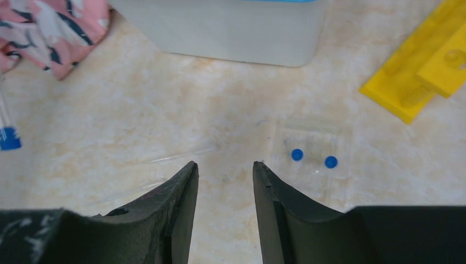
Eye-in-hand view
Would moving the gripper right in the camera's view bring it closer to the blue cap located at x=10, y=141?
No
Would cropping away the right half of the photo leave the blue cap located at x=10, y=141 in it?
Yes
